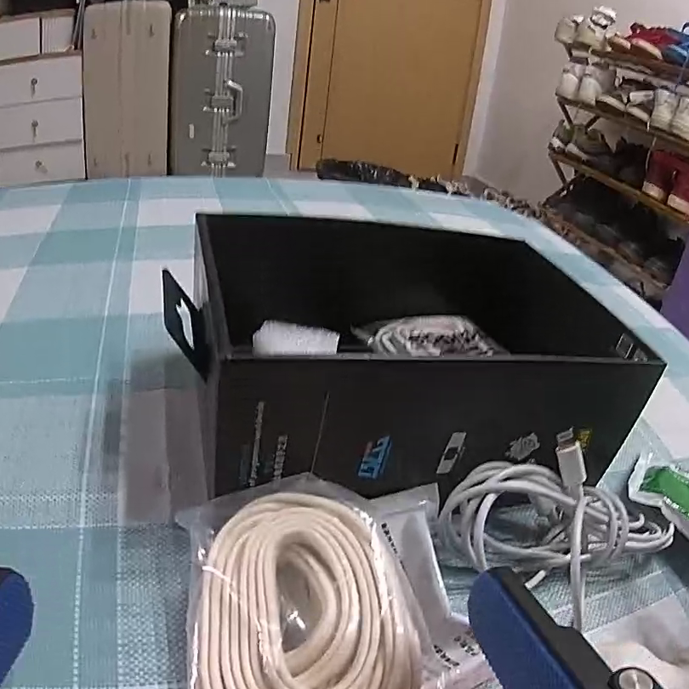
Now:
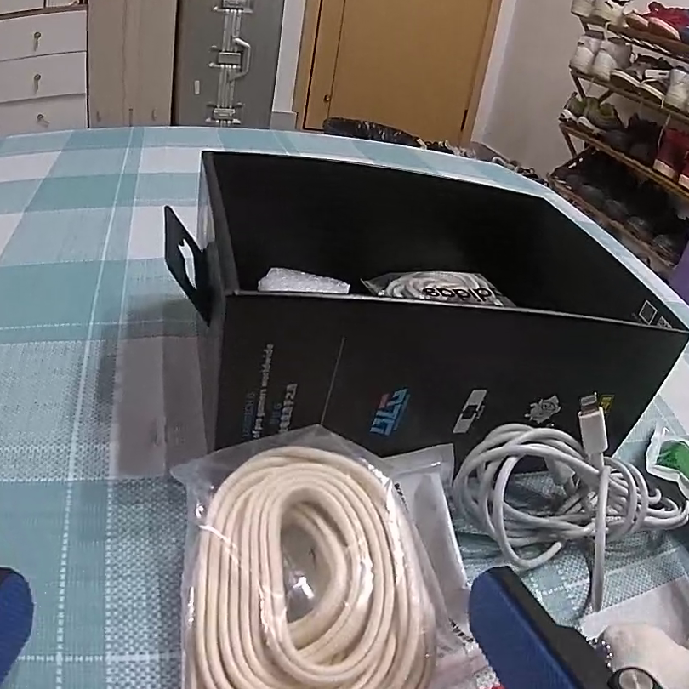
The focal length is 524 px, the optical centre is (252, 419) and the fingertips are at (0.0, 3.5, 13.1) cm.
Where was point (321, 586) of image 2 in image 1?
[314, 618]
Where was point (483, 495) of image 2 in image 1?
[466, 530]
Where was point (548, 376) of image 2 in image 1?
[525, 415]
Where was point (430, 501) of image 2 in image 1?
[416, 538]
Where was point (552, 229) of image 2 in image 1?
[534, 271]
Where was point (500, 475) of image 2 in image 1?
[481, 511]
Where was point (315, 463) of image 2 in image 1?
[306, 507]
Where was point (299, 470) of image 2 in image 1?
[292, 514]
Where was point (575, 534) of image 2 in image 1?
[559, 562]
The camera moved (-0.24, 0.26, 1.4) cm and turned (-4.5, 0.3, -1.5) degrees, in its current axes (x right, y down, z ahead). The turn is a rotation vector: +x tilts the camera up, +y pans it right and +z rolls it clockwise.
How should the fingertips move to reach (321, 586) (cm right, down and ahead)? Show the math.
In image 1: (314, 618)
Lens distortion: small
With the camera's turn undone = (314, 618) rotated by (4.5, -0.3, 1.5) degrees = (305, 574)
Parallax in x = 305 - 321 = -16 px
Pixels from centre = 305 - 252 = 53 px
Depth = (focal length × move right - pixels from centre × move ahead) / parallax = (524 × (-0.24) - 53 × 1.4) / (-16) = (-125.76 - 74.2) / (-16) = -199.96 / (-16) = 12.5 cm
Right of the camera = (x - centre x) × depth / focal length = (321 - 252) × 12.5 / 524 = 1.6 cm
Down from the camera = (y - centre y) × depth / focal length = (586 - 419) × 12.5 / 524 = 4.0 cm
From the fingertips = (right, down, depth) - fingertips = (1.6, 4.0, 12.5) - (0.0, 3.5, 13.1) = (1.6, 0.5, -0.6) cm
Between the fingers? yes
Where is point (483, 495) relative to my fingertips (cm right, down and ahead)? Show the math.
In image 1: (466, 530)
Lens distortion: noticeable, but triangulation still works here
With the camera's turn undone = (466, 530) rotated by (4.5, -0.3, 1.5) degrees = (457, 493)
Parallax in x = 457 - 483 = -26 px
Pixels from centre = 457 - 252 = 205 px
Depth = (focal length × move right - pixels from centre × move ahead) / parallax = (524 × (-0.24) - 205 × 1.4) / (-26) = (-125.76 - 287) / (-26) = -412.76 / (-26) = 15.9 cm
Right of the camera ≈ 7.6 cm
Down from the camera ≈ 2.5 cm
From the fingertips = (right, down, depth) - fingertips = (7.6, 2.5, 15.9) - (0.0, 3.5, 13.1) = (7.6, -1.0, 2.8) cm
Between the fingers? no
